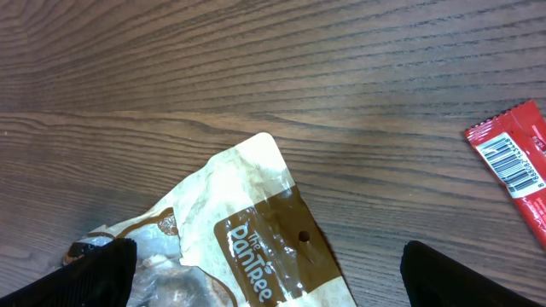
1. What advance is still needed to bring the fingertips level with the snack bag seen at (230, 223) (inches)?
Roughly 3.3 inches ahead of the tips.
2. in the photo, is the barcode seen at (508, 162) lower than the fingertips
No.
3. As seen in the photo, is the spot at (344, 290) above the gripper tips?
No.
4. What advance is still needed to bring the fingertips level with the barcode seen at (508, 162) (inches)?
Roughly 2.4 inches ahead of the tips.
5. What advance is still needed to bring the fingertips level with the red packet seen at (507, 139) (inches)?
Roughly 2.6 inches ahead of the tips.
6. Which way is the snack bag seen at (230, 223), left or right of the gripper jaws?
Looks like left.
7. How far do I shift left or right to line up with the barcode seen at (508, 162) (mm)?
128 millimeters to the right, more or less.
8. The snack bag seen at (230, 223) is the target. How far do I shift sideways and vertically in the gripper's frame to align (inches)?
Move the gripper 1.1 inches to the left and 2.2 inches down.
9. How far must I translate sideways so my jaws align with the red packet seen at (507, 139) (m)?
Close to 0.127 meters to the right.
